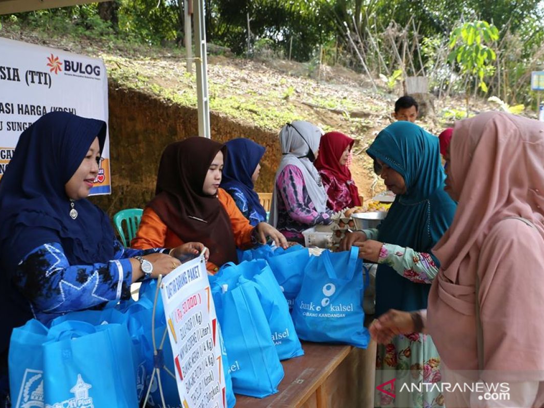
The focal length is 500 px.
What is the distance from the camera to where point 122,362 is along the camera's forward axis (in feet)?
4.11

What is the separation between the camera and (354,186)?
194 inches

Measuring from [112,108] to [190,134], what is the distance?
1.69 m

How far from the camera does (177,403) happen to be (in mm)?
1347

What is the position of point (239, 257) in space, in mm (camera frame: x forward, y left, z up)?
(2713, 173, -287)

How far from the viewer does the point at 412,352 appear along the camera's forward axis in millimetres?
2172

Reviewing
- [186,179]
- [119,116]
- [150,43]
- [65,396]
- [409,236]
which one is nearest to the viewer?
[65,396]

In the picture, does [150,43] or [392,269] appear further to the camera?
[150,43]

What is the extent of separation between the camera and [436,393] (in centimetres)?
218

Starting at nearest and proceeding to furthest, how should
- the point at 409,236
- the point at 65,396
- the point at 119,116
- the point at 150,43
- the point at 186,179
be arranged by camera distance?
the point at 65,396 < the point at 409,236 < the point at 186,179 < the point at 119,116 < the point at 150,43

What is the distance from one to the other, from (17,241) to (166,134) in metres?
8.84

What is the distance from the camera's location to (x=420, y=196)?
2.13 m

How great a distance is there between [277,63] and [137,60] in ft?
12.0

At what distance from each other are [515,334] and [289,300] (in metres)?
1.08

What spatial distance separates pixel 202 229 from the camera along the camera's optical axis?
8.27 ft

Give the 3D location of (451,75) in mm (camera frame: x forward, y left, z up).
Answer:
(11682, -4178, 2996)

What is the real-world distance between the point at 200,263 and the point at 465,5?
14.8m

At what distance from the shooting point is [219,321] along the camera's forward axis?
1.57 metres

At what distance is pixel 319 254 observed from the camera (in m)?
2.12

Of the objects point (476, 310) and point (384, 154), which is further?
point (384, 154)

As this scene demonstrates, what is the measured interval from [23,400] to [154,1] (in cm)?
1436

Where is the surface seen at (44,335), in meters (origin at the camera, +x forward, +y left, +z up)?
(1.20, 0.54, -0.31)

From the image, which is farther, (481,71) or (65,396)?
(481,71)
